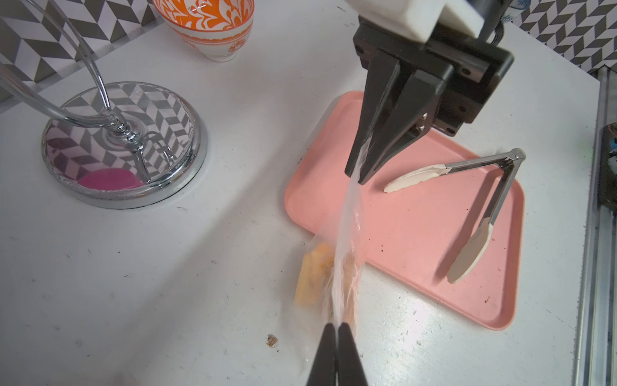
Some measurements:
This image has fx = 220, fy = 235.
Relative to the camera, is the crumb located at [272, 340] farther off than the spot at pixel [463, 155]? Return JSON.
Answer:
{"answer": false}
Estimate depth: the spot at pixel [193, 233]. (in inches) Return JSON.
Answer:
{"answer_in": 9.3}
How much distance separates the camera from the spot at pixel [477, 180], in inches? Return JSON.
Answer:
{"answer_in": 12.5}
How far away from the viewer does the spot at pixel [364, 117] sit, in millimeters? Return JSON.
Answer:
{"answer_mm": 157}
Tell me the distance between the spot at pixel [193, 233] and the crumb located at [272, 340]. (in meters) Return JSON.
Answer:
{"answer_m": 0.136}
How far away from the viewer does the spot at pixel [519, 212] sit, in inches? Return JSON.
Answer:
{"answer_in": 12.0}
